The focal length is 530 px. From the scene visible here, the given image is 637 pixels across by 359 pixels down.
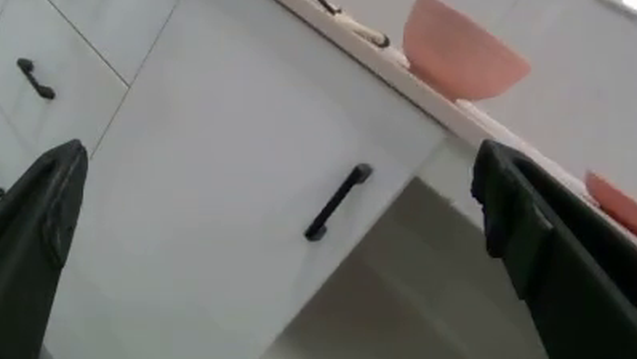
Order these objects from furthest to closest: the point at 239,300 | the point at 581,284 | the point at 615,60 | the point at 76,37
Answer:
the point at 615,60 → the point at 76,37 → the point at 239,300 → the point at 581,284

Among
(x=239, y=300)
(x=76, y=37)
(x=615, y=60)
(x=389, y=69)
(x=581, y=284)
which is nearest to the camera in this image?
(x=581, y=284)

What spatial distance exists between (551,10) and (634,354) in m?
1.064

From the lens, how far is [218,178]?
2.079 feet

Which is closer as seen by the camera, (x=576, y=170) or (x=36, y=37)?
(x=36, y=37)

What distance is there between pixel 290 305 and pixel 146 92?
347mm

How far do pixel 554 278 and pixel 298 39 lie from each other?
1.677 feet

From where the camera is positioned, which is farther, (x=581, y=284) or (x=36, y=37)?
(x=36, y=37)

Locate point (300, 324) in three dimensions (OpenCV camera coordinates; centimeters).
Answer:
(-2.8, 19.9, 72.2)

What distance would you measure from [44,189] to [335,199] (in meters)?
0.449

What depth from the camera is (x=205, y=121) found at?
2.110ft

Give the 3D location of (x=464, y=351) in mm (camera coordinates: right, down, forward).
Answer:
(240, 290, 922)

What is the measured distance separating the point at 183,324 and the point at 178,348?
3.4cm

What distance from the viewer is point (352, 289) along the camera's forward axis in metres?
0.872

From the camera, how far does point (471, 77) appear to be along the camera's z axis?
0.555 meters

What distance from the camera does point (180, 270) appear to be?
26.13 inches

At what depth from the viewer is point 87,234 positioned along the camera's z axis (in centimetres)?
75.2

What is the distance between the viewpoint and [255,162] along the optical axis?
60.8 cm

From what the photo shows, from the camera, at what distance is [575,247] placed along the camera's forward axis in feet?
0.311

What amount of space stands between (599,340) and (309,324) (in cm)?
67.9

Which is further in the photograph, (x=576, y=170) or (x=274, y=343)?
(x=576, y=170)

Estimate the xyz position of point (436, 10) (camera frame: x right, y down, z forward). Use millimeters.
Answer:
(115, -169, 542)

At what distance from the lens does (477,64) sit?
0.543 m
